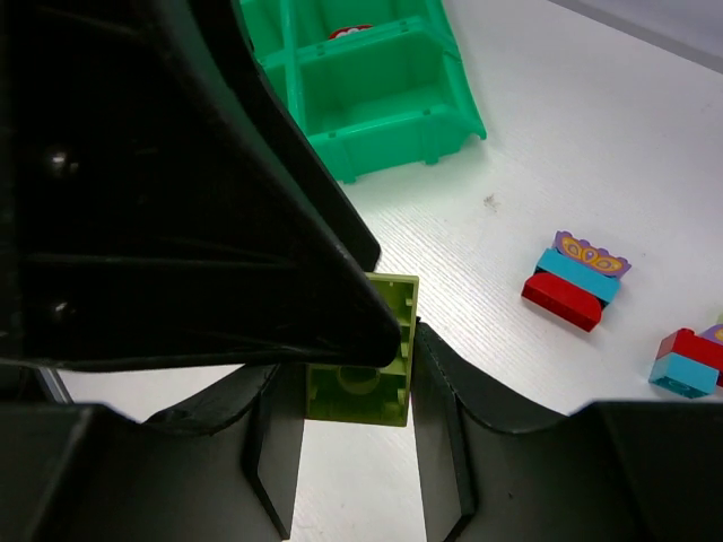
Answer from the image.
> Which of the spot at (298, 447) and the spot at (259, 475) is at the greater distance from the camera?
spot at (298, 447)
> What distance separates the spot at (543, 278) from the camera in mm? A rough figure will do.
365
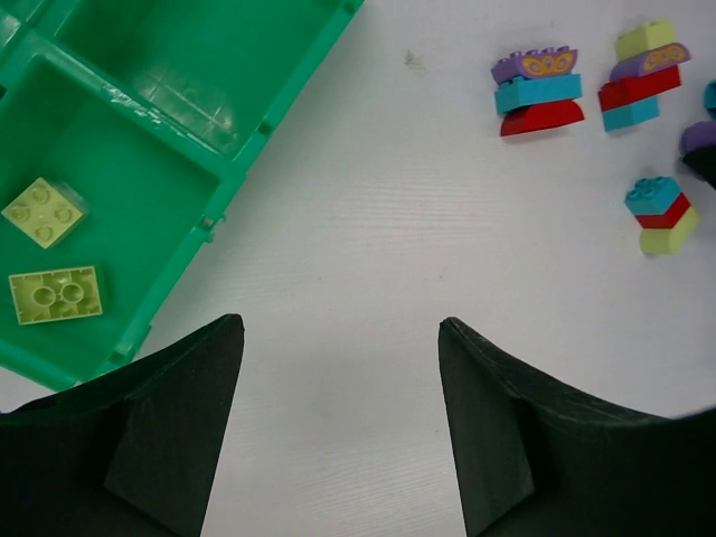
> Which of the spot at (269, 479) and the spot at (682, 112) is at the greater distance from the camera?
spot at (682, 112)
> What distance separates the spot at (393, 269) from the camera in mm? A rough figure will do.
361
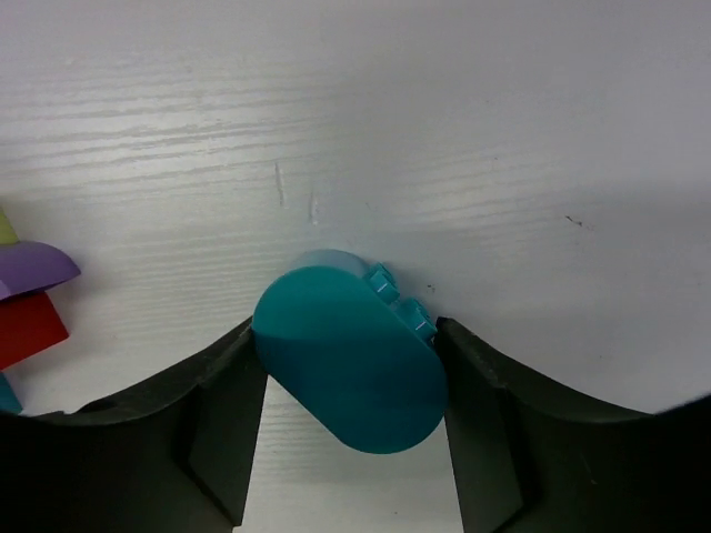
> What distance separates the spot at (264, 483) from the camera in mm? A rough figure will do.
166
